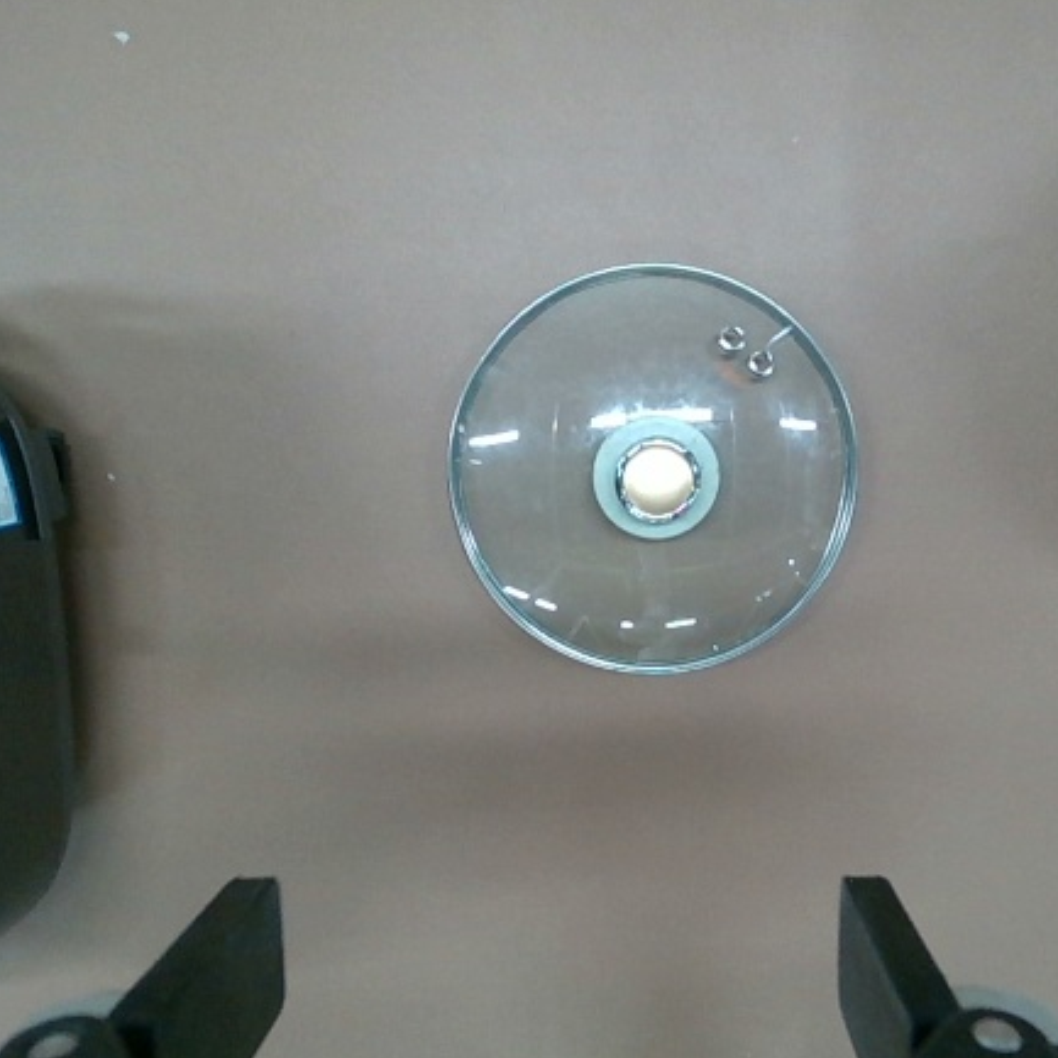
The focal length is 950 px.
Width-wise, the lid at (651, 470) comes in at 237 mm.
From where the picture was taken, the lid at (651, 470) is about 520 mm away.
